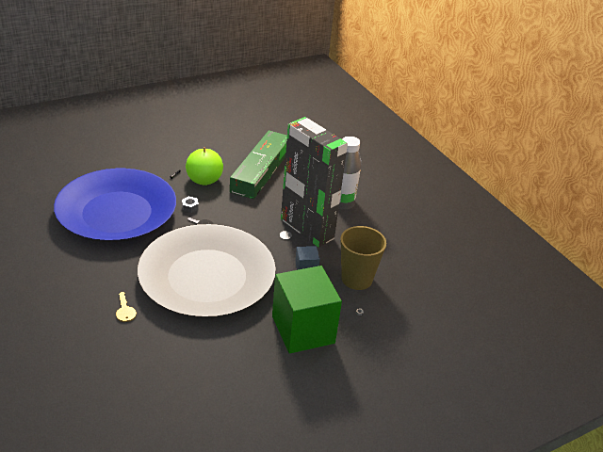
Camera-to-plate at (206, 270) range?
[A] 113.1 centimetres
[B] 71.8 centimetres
[A]

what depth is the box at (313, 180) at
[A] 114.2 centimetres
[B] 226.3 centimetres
[A]

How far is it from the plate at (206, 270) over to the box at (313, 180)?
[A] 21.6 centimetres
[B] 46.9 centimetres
[A]

